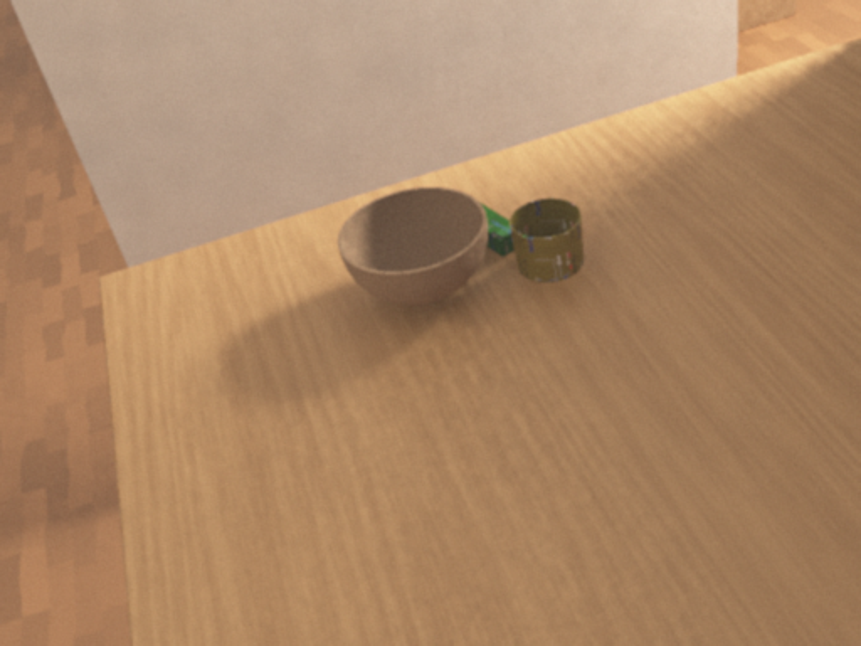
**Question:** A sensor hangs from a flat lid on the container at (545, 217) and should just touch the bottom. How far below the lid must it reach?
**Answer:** 47mm

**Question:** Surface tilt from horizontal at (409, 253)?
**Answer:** 39 deg

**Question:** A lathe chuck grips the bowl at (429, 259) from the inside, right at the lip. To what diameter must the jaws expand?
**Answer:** 130mm

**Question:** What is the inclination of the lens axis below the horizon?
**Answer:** 38 deg

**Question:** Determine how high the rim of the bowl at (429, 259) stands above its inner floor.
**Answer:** 64mm

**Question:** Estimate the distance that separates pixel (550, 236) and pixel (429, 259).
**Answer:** 117mm

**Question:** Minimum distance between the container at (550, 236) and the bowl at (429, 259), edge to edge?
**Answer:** 21mm

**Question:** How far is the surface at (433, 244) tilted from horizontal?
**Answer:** 42 deg

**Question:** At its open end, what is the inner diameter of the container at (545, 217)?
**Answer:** 62mm

